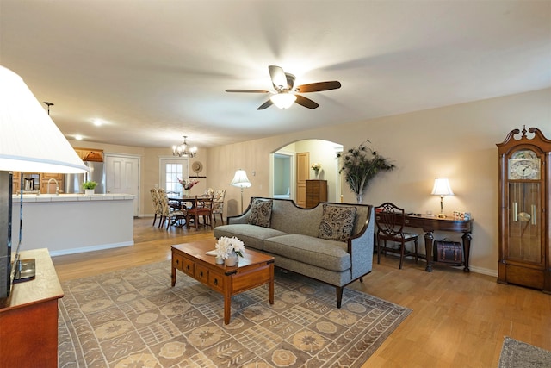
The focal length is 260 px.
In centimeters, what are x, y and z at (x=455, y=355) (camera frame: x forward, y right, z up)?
(191, 134, -128)

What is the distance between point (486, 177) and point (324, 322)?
3.26 metres

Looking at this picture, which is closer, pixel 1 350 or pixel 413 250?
pixel 1 350

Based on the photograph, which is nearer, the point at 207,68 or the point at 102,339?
the point at 102,339

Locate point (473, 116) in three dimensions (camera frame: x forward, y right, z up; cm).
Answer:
(380, 292, 99)

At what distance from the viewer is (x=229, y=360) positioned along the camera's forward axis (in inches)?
71.0

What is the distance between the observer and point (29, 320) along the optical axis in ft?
3.66

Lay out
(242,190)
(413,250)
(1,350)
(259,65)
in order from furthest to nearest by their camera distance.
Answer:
(242,190), (413,250), (259,65), (1,350)

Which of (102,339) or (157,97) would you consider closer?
(102,339)

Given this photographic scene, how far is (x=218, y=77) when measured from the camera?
121 inches

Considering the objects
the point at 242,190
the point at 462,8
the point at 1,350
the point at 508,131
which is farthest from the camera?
the point at 242,190

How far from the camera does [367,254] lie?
10.0 feet

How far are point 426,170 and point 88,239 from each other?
600 cm

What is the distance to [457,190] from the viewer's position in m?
3.97

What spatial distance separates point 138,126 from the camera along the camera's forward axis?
5.61 meters

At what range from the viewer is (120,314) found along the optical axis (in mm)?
2408

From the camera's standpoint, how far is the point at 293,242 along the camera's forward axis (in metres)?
3.17

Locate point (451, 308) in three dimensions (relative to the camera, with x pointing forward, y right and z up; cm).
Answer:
(264, 181, -128)

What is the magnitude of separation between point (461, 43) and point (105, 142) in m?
9.02

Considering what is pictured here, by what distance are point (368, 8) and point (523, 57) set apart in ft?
6.26

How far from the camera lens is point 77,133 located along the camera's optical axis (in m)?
6.51

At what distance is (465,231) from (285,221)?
260 cm

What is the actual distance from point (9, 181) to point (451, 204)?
193 inches
